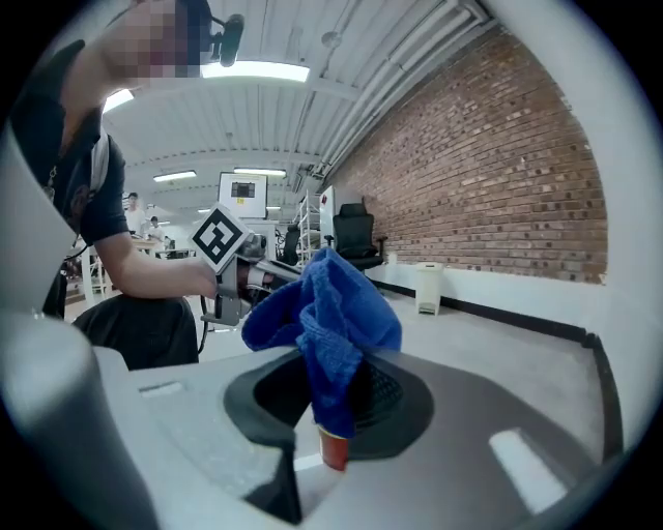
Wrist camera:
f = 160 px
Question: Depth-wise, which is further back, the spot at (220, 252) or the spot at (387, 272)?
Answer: The spot at (387, 272)

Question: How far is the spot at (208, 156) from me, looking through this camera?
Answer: Roughly 7.9 ft

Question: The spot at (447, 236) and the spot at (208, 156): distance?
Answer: Roughly 14.5 ft

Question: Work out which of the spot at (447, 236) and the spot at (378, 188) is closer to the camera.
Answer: The spot at (447, 236)

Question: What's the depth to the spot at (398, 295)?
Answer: Roughly 5.6 ft

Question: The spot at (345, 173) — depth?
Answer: Roughly 9.8 ft

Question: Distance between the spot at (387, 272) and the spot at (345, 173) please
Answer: Roughly 7.5 ft

